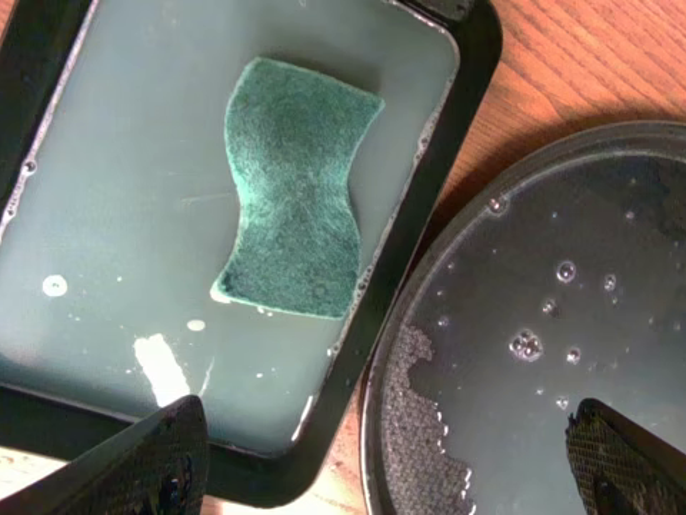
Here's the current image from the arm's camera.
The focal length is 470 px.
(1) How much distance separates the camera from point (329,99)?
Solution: 22.2 centimeters.
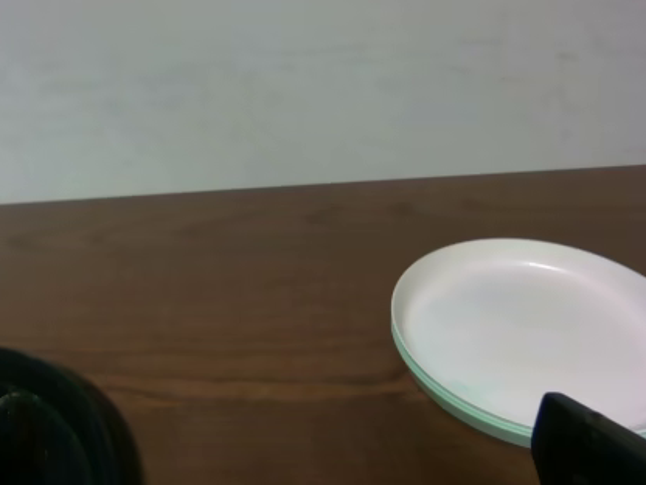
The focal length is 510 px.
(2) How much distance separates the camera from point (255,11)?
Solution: 51.5 centimeters.
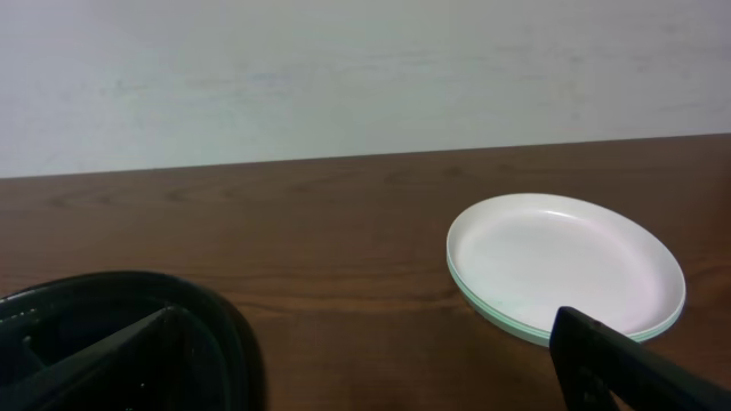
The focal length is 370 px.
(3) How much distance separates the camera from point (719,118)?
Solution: 54.3 centimeters.
